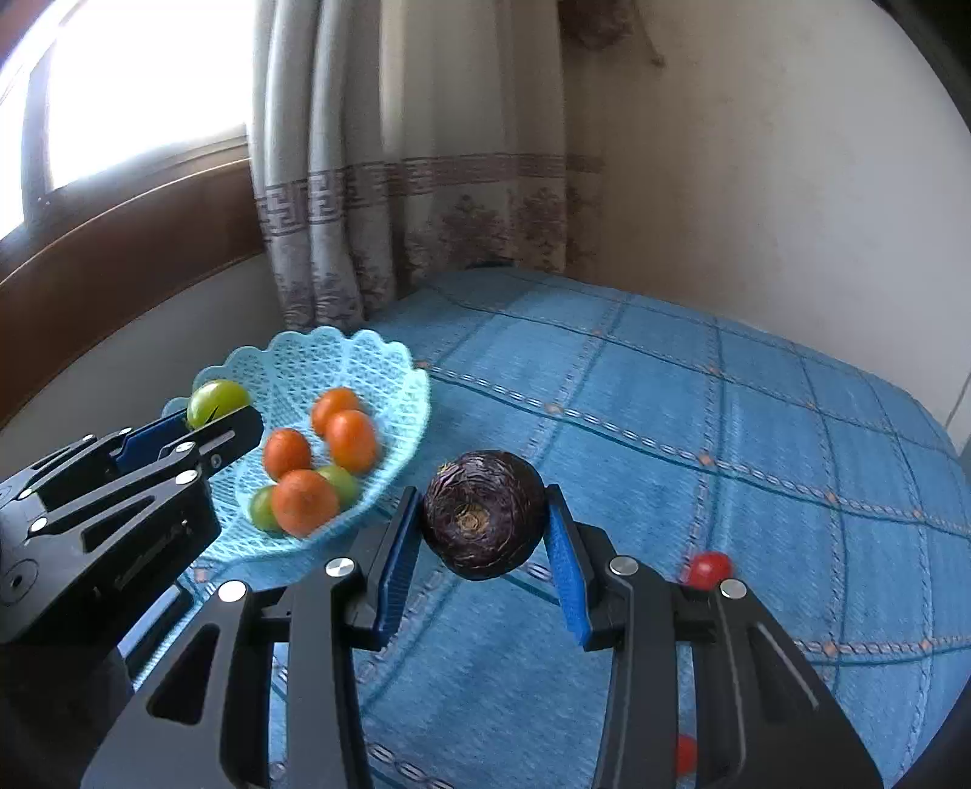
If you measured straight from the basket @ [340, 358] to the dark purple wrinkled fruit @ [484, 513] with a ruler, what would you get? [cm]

around 23.7 cm

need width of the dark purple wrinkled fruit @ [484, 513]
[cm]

around 3.7 cm

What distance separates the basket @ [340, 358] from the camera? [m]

around 0.299 m

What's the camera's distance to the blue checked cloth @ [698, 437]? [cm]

around 26.1 cm

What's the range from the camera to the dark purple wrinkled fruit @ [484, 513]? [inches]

around 4.2 in

